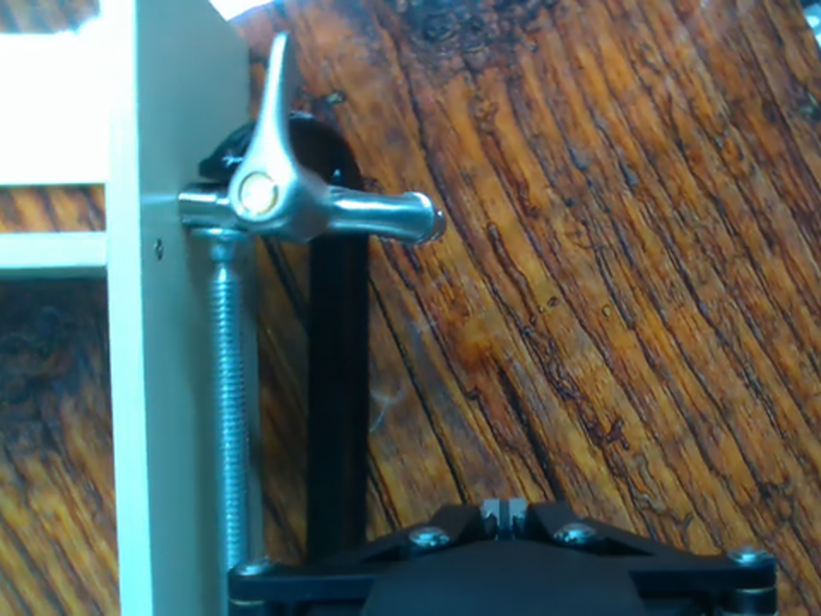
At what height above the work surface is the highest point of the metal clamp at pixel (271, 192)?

18.0 cm

